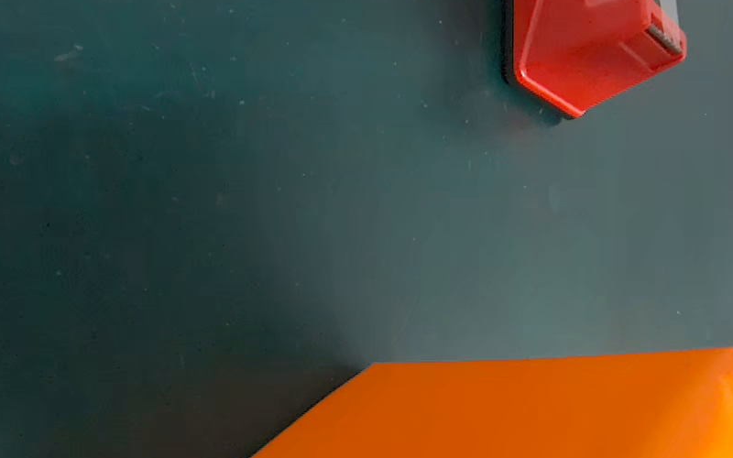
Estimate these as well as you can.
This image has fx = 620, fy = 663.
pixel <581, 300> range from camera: 33 cm
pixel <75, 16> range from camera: 17 cm
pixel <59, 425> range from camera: 15 cm
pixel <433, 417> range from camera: 16 cm
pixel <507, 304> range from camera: 28 cm
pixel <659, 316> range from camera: 39 cm
